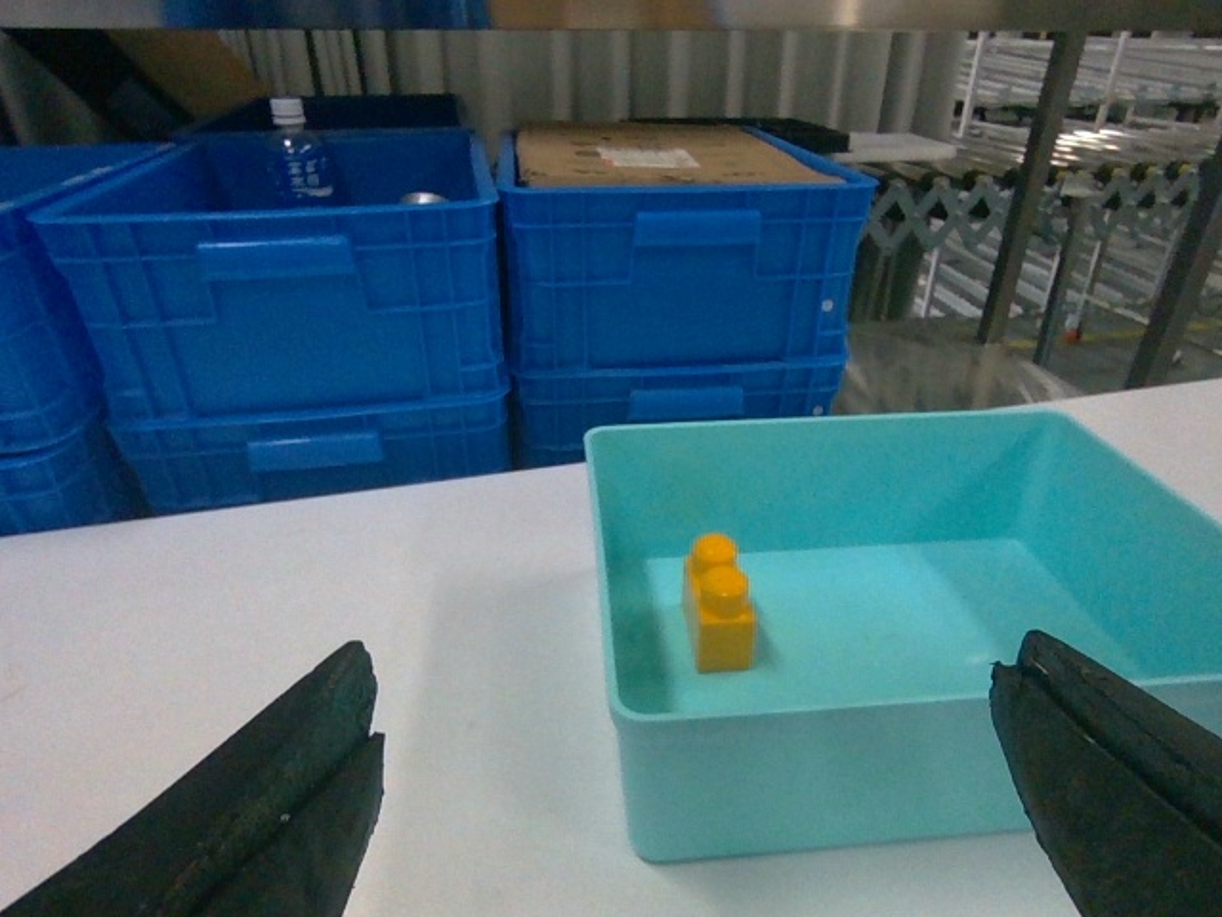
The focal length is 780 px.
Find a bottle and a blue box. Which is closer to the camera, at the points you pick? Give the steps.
Bottle: pixel (298, 163), depth ≈ 81.5 cm
Blue box: pixel (690, 276), depth ≈ 66.9 cm
Compare the depths: 66.9 < 81.5
Closer: blue box
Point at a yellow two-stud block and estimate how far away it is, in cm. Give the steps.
Location: (718, 610)
Edge pixels: (704, 535), (732, 669)
Span in the image = √((732 − 704)² + (669 − 535)²) = 137 px
Real span ≈ 7.8 cm
Distance = focal length × real span ÷ span in the image = 780 × 7.8 ÷ 137 = 44.4 cm
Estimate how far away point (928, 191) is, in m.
1.634
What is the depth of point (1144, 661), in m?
0.443
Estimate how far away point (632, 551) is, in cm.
53.6
